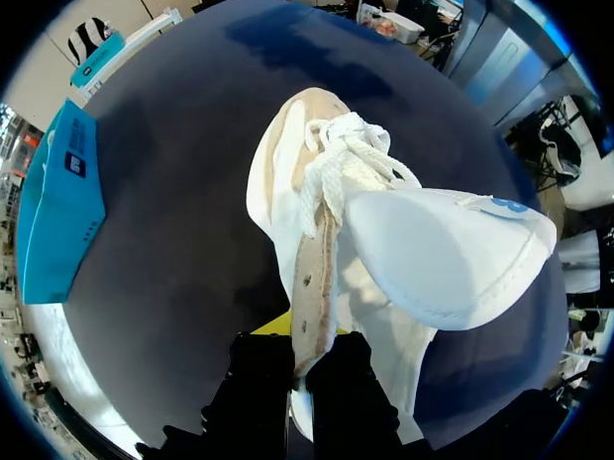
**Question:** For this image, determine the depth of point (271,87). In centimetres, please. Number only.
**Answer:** 25.2

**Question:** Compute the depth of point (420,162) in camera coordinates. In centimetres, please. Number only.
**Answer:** 22.6

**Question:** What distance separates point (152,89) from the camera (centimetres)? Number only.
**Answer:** 27.4

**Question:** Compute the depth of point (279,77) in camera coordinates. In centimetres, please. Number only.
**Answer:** 25.6

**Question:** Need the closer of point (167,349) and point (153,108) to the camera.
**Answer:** point (167,349)

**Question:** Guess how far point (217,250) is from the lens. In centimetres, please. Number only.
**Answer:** 21.5

